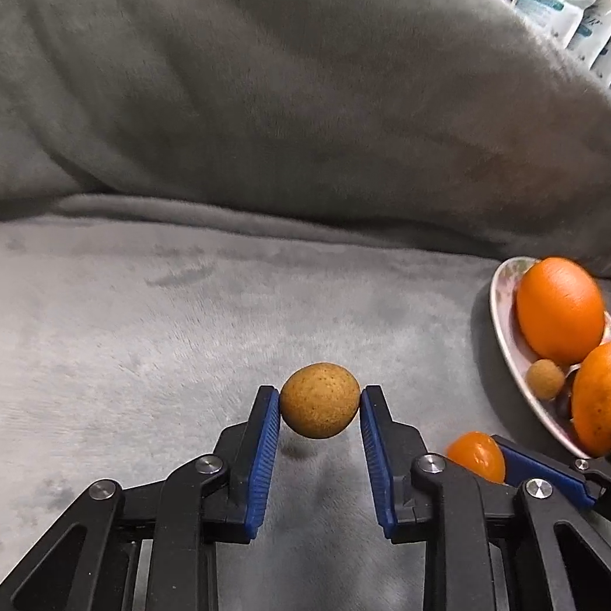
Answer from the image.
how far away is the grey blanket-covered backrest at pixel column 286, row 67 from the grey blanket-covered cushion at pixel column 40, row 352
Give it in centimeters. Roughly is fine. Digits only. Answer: 18
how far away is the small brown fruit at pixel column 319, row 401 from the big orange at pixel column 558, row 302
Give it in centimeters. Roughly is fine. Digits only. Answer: 17
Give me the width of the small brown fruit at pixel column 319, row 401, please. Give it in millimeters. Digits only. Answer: 26
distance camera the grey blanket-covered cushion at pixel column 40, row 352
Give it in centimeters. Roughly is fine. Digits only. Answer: 13
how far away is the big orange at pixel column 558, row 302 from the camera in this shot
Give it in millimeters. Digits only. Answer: 191
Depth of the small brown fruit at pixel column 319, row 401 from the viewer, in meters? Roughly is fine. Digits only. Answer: 0.11
